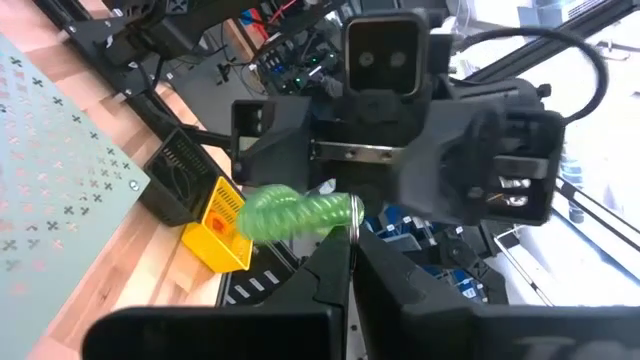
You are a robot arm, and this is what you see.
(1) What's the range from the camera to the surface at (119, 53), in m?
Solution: Approx. 0.508 m.
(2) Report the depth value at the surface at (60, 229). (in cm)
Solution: Approx. 19.3 cm.
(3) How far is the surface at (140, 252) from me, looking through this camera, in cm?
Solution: Approx. 41.9 cm.
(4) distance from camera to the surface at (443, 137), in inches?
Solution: Approx. 5.9 in.
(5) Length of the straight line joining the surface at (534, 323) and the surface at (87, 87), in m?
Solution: Approx. 0.601 m.
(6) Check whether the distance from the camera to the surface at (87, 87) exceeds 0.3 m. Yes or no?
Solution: Yes.
